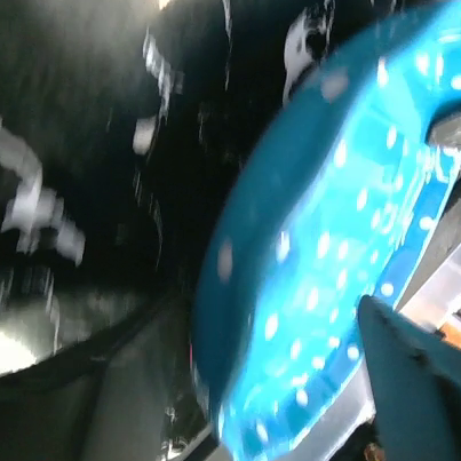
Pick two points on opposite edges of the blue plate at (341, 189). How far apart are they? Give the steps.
True size ≈ 13.8 cm
Edges: (216, 429), (446, 1)
Size in the image = √((446 - 216)² + (429 - 1)²) = 486 px
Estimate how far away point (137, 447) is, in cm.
9.9
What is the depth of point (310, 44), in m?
0.137
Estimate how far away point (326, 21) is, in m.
0.137
